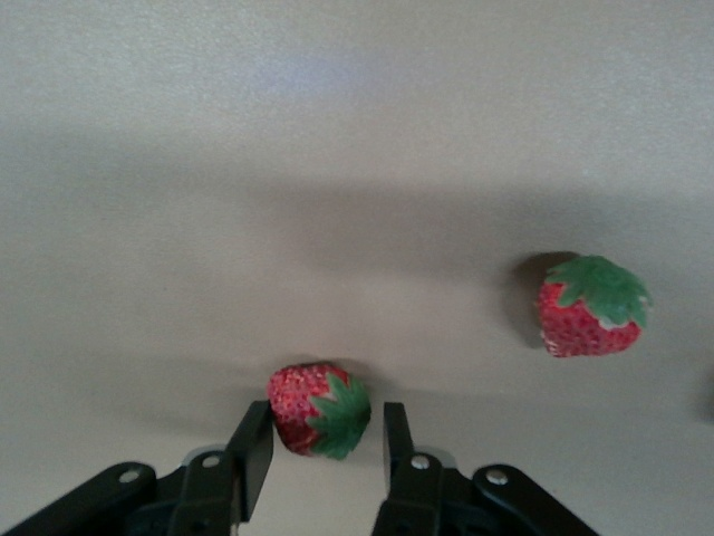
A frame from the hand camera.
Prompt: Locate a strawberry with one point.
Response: (318, 409)

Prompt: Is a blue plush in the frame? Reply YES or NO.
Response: NO

